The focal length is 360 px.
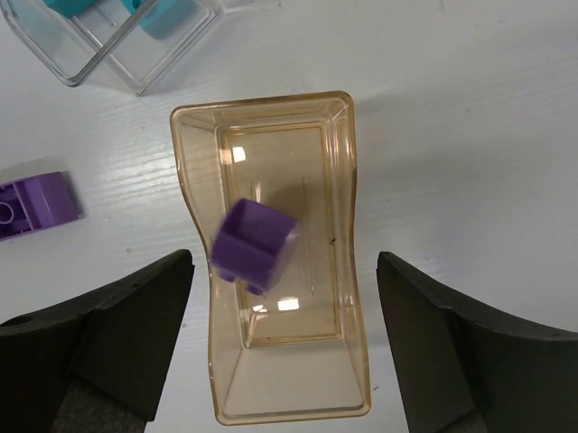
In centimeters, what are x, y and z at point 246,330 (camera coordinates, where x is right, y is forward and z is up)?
(-3.5, 23.9, -7.9)

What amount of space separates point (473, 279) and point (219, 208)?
0.170 m

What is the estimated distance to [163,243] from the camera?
0.229 meters

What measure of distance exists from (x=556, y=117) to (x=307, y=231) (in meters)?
0.166

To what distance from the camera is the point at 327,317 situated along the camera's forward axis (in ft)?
0.776

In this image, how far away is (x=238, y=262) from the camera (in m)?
0.166

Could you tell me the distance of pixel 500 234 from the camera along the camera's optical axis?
0.225 metres

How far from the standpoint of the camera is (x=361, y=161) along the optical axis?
0.715 feet

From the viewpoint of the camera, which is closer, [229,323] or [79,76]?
[79,76]

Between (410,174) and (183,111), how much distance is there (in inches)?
5.44

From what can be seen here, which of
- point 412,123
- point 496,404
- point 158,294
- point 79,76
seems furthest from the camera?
point 412,123

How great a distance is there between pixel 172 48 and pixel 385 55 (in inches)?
4.94

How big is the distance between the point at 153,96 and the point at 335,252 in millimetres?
148

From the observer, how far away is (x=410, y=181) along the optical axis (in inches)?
8.65

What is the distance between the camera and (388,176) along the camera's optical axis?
21.9cm

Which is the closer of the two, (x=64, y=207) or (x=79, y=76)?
(x=79, y=76)

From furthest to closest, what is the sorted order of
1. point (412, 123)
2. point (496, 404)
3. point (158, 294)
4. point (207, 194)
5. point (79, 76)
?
point (412, 123) → point (207, 194) → point (79, 76) → point (158, 294) → point (496, 404)

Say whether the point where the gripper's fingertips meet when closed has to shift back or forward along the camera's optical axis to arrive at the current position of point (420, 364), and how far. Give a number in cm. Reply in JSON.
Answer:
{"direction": "back", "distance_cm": 5.2}

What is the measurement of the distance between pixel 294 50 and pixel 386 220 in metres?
0.117

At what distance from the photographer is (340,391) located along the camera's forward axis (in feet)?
0.648

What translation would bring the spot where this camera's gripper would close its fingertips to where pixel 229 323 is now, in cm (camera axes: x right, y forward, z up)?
(-3.5, 6.6, -4.8)

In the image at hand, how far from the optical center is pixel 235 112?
0.173 metres

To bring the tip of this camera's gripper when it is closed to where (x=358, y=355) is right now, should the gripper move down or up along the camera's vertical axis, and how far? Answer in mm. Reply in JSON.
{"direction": "down", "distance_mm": 60}

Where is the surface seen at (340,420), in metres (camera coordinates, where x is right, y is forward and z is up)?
(0.031, 0.253, -0.149)

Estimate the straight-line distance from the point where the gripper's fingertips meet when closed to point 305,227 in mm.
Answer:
78

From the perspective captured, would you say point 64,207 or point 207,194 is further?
point 64,207

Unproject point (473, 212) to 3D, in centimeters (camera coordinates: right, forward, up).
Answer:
(11.2, 22.3, 0.1)
